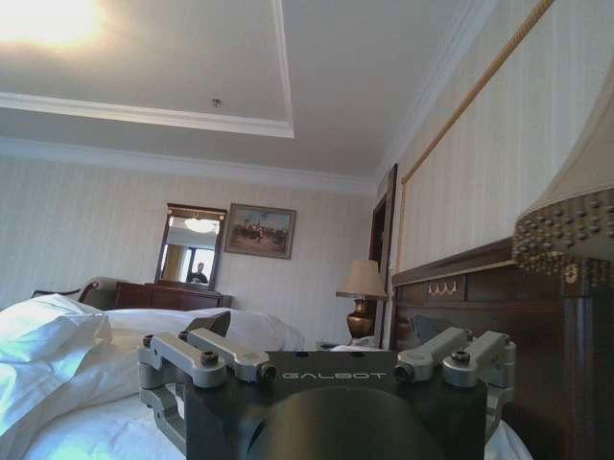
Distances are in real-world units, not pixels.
<question>What's the straight distance from the spot at x=318, y=260 over to the spot at x=21, y=244? Tell me briefly.</question>
<answer>It's about 3.6 m.</answer>
<question>Say the depth of the spot at x=409, y=234. Tell me briefly.</question>
<answer>About 2.7 m.</answer>
<question>Which sits in front relative to the camera, the spot at x=64, y=224 or the spot at x=424, y=234? Tell me briefly.</question>
<answer>The spot at x=424, y=234 is closer.</answer>
<question>the spot at x=29, y=391 vs the spot at x=272, y=209, which is further away
Tell me briefly.</question>
<answer>The spot at x=272, y=209, by depth.</answer>
